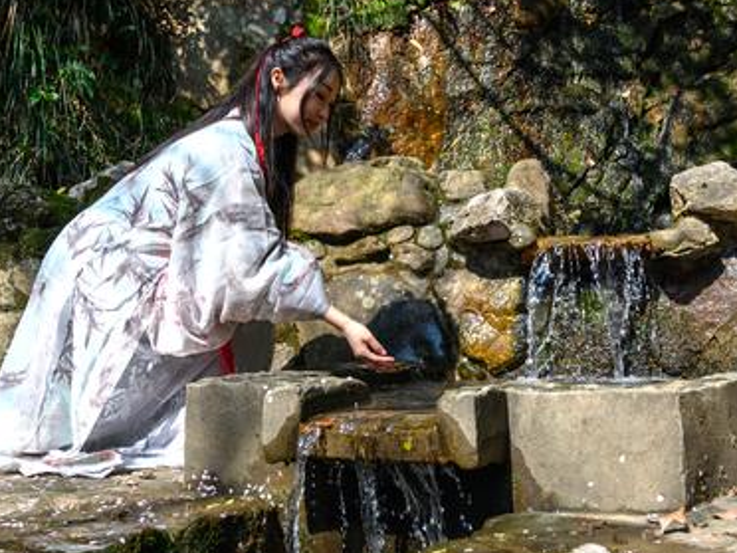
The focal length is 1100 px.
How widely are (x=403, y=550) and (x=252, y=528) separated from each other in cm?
54

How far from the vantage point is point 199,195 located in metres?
3.94

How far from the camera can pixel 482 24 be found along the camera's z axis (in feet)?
24.0

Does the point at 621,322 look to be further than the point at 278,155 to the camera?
Yes

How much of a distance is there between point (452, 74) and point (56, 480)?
13.8 ft

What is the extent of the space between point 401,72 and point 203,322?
3722 mm

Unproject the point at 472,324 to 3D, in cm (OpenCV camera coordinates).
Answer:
(51, 23, 541)

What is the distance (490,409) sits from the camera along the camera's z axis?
10.9ft

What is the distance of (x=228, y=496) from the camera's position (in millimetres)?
3565

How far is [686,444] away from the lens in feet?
10.3

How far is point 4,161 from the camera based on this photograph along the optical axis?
689 centimetres

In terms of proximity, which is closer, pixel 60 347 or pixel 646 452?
pixel 646 452

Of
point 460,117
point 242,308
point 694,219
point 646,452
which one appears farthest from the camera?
point 460,117

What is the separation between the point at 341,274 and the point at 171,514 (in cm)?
251

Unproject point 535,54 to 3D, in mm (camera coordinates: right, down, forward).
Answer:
(1110, -1471, 7217)

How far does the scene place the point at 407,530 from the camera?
3.64 metres

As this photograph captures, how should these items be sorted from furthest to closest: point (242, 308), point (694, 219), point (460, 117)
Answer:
point (460, 117) > point (694, 219) > point (242, 308)

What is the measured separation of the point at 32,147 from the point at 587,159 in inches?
136

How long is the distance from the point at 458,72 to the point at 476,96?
21cm

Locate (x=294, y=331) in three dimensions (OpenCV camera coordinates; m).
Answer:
(-0.36, 0.27, 5.46)

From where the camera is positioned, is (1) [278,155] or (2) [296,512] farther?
(1) [278,155]

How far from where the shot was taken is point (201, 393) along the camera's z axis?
3.74m

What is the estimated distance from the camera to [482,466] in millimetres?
3290
